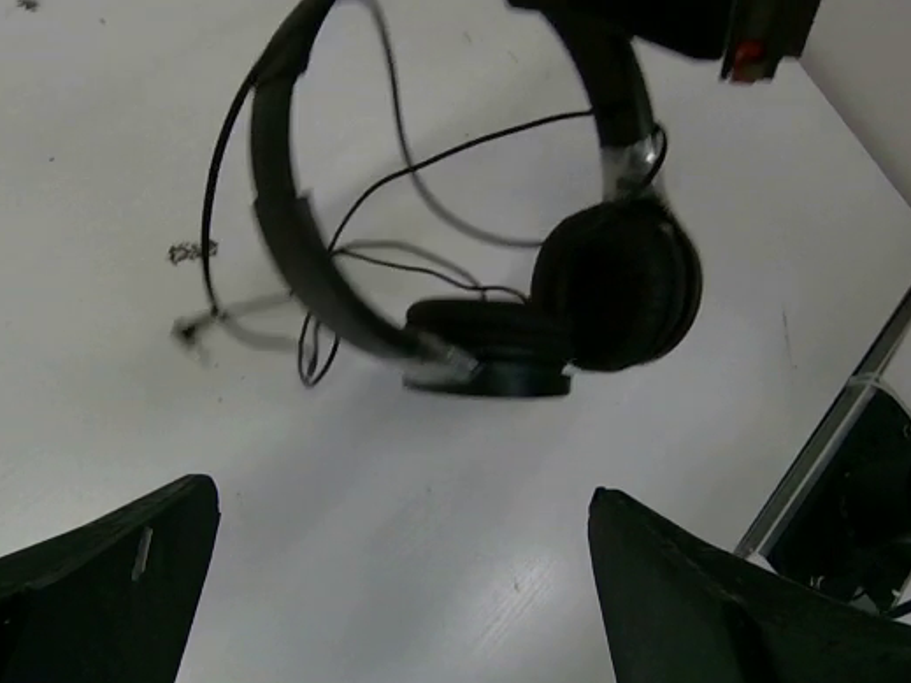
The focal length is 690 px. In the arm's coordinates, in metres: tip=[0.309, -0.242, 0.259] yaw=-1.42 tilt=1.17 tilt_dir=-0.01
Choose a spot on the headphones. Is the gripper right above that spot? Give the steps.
Headphones: at (611, 308)
Spot straight below the gripper: (255, 561)
Error right in the image ≈ 0.109 m
Error up in the image ≈ 0.091 m
Image right, in the arm's axes = (cos(yaw), sin(yaw)) = (cos(-1.42), sin(-1.42)) = (0.150, -0.989)
Image up, in the arm's axes = (-sin(yaw), cos(yaw)) = (0.989, 0.150)
Move = error right * image right + error up * image up = 0.109 * (0.150, -0.989) + 0.091 * (0.989, 0.150) = (0.106, -0.094) m
Goal = tip + move = (0.309, -0.242) + (0.106, -0.094) = (0.415, -0.336) m
Distance to move = sqrt(0.106^2 + (-0.094)^2) = 0.142 m
Lined up (within 0.02 m)? 0.142 >= 0.02, so no
